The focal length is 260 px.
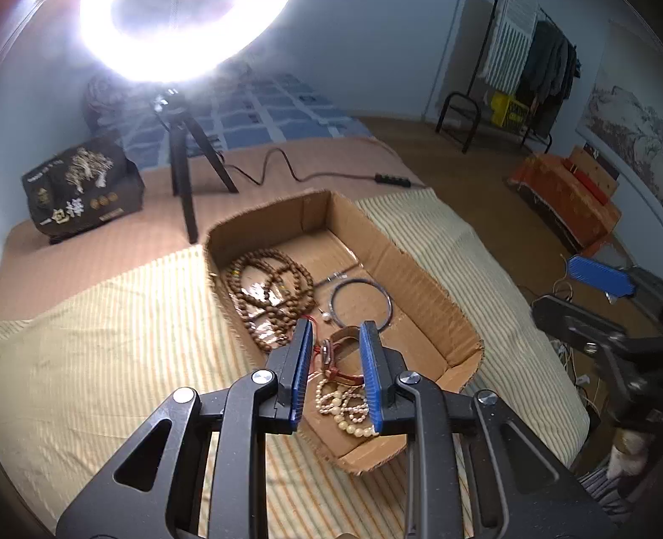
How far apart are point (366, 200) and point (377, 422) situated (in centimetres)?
36.5

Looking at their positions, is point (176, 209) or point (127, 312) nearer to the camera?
point (127, 312)

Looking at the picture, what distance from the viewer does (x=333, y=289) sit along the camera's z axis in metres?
0.281

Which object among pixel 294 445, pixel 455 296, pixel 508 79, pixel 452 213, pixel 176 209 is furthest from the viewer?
pixel 508 79

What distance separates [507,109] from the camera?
131.6 cm

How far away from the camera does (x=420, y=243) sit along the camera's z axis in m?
0.346

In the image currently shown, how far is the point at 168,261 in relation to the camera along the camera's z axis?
0.909 ft

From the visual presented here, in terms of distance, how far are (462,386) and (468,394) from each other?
0.077 meters

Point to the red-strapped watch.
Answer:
[335,358]

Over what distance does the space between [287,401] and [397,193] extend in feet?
1.327

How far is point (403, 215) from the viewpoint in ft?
1.251

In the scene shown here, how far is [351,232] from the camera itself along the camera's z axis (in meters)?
0.305

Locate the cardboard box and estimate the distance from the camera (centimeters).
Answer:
(422, 286), 24.8 centimeters

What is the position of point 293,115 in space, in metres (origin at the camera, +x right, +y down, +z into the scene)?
(-0.110, -0.443, 0.654)

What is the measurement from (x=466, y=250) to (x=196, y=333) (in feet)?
1.234

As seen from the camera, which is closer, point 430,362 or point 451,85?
point 430,362

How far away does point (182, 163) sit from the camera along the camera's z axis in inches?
10.36

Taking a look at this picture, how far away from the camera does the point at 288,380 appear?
79 mm

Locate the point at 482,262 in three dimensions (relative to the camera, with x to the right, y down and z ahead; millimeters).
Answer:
(230, -10, 351)
